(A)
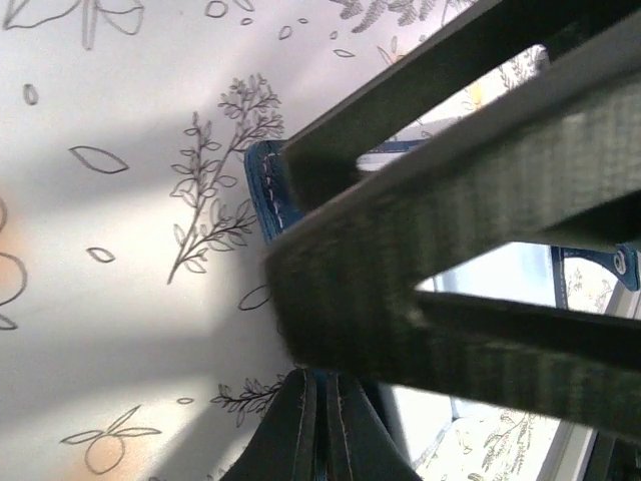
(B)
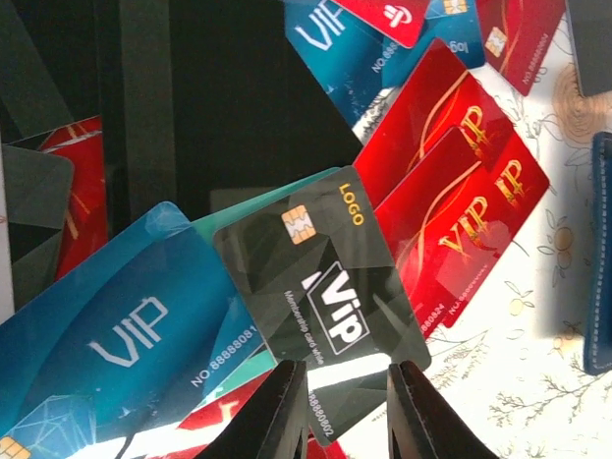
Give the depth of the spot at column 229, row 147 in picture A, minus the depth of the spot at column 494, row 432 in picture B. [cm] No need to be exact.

-8 cm

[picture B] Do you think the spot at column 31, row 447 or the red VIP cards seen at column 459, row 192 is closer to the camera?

The spot at column 31, row 447

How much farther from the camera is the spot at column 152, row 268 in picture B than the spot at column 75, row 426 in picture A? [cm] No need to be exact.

5 cm

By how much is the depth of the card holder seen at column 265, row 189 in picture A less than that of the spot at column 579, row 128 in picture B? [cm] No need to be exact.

9 cm

